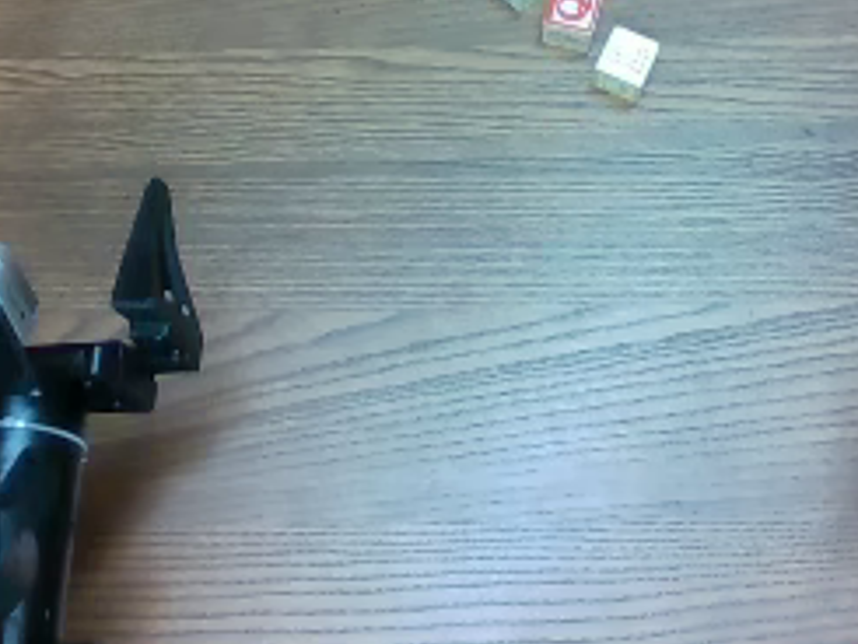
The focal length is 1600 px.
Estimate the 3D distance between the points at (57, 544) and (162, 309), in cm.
10.8
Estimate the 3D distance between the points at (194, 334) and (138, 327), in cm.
3.7
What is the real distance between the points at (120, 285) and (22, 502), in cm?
10.0
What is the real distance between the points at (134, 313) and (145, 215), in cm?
5.4
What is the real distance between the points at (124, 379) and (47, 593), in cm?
9.4
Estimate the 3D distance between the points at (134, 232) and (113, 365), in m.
0.06
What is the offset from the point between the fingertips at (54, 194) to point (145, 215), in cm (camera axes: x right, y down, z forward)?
5.0, 0.8, -3.2
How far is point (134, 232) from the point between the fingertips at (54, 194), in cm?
6.4
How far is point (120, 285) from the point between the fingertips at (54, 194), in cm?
8.6
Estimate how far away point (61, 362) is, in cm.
69.2
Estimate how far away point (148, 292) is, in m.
0.70
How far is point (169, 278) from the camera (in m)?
0.75
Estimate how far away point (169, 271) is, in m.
0.75
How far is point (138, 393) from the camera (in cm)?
72.3
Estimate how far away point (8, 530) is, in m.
0.61
